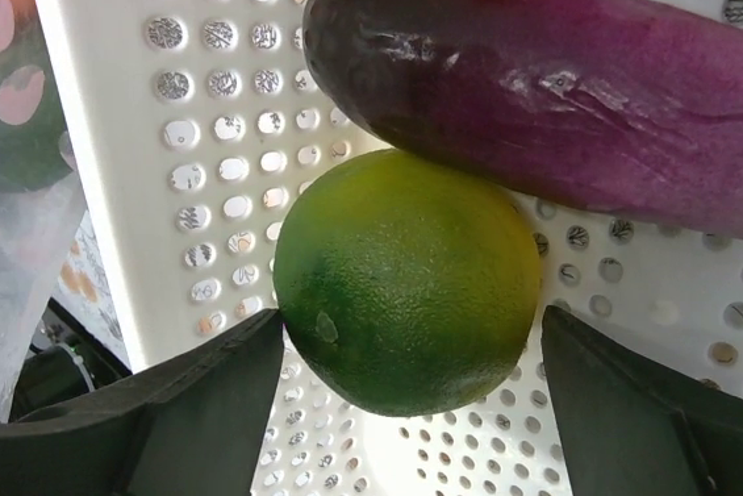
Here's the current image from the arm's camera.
Which of these two is farther away from the gripper's fingertips: the green-yellow fruit at 407,271 or the purple eggplant?
the purple eggplant

Is the white basket at 184,17 within 6 inches of the gripper fingertips along a straight line?
yes

